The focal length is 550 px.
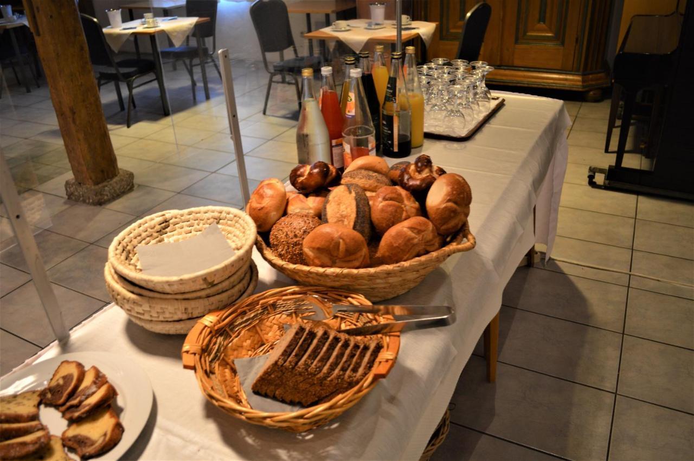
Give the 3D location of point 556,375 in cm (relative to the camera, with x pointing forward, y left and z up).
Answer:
(171, -65, -45)

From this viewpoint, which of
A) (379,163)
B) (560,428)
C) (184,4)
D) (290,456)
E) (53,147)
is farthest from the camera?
(53,147)

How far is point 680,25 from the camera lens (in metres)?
2.77

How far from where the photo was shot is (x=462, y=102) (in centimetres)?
168

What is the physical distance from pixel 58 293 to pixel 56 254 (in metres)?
0.36

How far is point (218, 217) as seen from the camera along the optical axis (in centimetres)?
100

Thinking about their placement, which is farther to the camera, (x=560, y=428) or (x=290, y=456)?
(x=560, y=428)

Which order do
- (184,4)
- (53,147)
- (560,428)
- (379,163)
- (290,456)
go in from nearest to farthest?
(290,456)
(379,163)
(560,428)
(184,4)
(53,147)

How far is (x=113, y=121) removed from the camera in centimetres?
436

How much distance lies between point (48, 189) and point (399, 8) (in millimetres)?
2519

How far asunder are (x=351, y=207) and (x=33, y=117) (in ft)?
12.4

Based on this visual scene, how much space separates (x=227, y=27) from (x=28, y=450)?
258cm

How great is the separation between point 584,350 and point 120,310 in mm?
1483

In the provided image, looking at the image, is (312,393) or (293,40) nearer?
(312,393)

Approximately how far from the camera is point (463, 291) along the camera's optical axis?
3.30 ft

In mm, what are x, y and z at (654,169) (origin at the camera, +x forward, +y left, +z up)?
(2824, -1584, 313)

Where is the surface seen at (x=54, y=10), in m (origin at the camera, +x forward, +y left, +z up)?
(2.80, 1.49, 1.13)

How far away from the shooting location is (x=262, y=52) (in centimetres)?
309

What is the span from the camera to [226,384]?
733 mm

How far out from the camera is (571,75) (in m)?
4.06

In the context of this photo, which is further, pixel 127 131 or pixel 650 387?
pixel 127 131

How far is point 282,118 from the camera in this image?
3.50 meters

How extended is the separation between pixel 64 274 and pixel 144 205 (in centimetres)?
74
